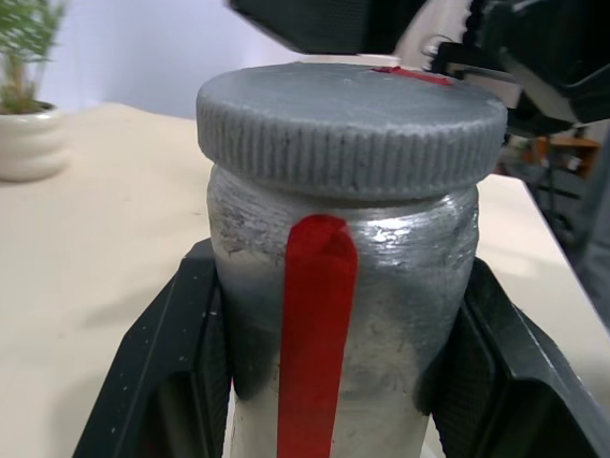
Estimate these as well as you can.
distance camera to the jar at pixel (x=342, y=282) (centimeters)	5.8
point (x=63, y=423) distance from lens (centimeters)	21.5
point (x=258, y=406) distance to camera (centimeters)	7.3
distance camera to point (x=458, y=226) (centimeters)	6.3
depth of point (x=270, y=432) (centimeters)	7.3
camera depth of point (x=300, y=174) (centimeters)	5.5
